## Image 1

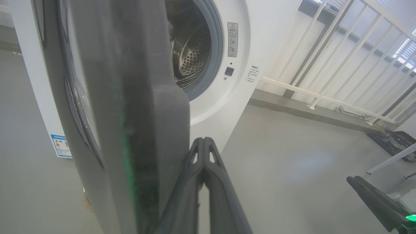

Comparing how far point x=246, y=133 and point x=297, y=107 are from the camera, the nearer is point x=246, y=133.
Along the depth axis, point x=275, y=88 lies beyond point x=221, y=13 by 1247 millimetres.
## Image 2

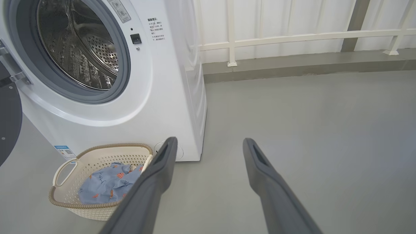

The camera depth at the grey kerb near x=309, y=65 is 1079 millimetres.
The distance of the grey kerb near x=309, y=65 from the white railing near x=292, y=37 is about 206 millimetres.
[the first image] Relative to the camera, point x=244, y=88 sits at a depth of 466 millimetres.
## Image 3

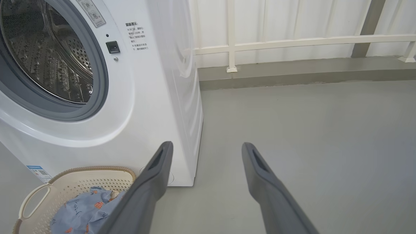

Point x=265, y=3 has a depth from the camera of 938 millimetres.
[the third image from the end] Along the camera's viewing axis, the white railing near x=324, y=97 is 1463 millimetres out.
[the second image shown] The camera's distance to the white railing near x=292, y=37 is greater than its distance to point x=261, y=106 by 197 millimetres.
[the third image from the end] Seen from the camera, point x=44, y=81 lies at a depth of 376 millimetres.
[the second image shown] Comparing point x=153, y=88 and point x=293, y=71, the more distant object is point x=293, y=71.
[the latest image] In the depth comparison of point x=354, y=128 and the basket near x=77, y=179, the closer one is the basket near x=77, y=179.
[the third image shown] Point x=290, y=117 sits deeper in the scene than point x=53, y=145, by 356 millimetres.
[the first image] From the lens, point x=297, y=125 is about 1352 millimetres away.
